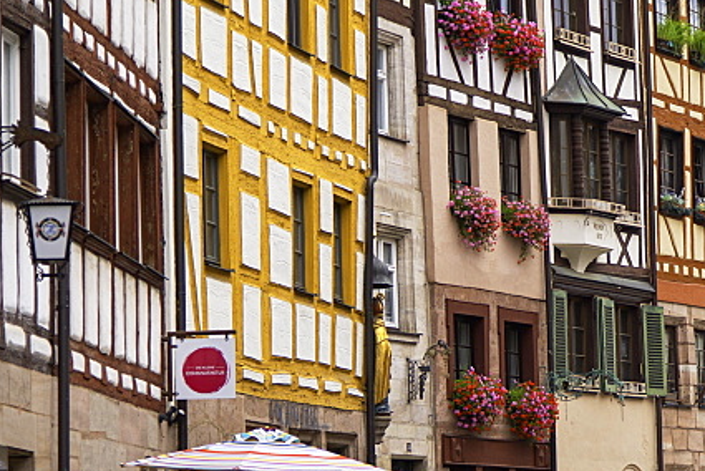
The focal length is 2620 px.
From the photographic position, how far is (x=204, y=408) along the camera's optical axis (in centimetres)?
2811

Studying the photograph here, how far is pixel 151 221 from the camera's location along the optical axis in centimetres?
2657

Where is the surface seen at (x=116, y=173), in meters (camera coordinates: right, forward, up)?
(-2.23, 25.03, 0.59)

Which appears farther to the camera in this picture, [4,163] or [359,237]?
[359,237]

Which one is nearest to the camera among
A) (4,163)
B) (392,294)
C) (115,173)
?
(4,163)

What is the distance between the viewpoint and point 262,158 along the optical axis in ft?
101

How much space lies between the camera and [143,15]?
2617 centimetres

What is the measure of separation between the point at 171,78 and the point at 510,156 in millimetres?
13916

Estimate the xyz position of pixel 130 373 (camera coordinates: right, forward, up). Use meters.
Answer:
(-2.09, 24.73, -1.30)

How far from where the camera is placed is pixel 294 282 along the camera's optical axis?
31801 millimetres

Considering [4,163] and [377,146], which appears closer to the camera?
[4,163]

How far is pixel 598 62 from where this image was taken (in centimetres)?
4374

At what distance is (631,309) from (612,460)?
2.70m

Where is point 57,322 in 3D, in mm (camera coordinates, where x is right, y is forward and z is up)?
(-2331, 20833, -691)

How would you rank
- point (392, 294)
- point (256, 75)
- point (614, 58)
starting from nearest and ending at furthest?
point (256, 75) → point (392, 294) → point (614, 58)

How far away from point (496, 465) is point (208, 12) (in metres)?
12.5

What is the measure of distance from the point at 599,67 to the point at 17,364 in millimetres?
24884

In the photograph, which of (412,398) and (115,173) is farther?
(412,398)

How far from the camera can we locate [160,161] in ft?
88.8

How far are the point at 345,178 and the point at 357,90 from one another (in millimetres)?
1284

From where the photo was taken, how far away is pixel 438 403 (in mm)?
38148

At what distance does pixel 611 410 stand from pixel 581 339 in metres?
1.38

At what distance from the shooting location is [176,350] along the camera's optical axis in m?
25.6
